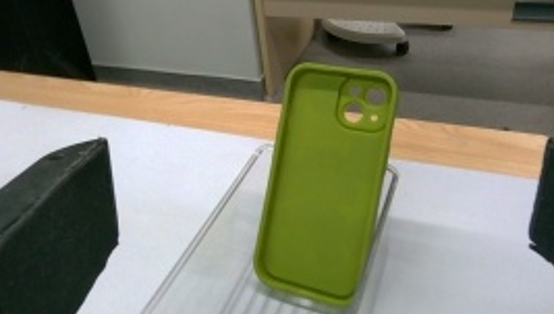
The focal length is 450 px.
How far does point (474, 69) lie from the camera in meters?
1.772

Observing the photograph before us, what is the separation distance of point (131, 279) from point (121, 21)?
161.9cm

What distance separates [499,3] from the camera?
1249 mm

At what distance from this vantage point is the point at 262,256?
316mm

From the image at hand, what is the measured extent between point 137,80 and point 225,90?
1.292ft

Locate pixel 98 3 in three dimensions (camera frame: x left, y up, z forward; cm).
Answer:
(69.6, 60.0, 172.4)

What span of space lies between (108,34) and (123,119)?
145.7 centimetres

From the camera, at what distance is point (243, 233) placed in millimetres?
359

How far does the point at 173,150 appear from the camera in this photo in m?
0.456

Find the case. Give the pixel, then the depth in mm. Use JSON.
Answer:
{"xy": [326, 184], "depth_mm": 305}

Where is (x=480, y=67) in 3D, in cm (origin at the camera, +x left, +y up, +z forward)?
(-82.4, 36.2, 178.8)

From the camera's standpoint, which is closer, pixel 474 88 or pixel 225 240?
pixel 225 240

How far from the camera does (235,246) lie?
1.150ft

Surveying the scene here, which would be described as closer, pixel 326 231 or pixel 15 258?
pixel 15 258

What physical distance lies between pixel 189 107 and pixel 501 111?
1322mm

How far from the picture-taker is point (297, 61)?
195.0 cm

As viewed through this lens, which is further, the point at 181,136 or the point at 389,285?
the point at 181,136

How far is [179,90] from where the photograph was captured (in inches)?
71.54
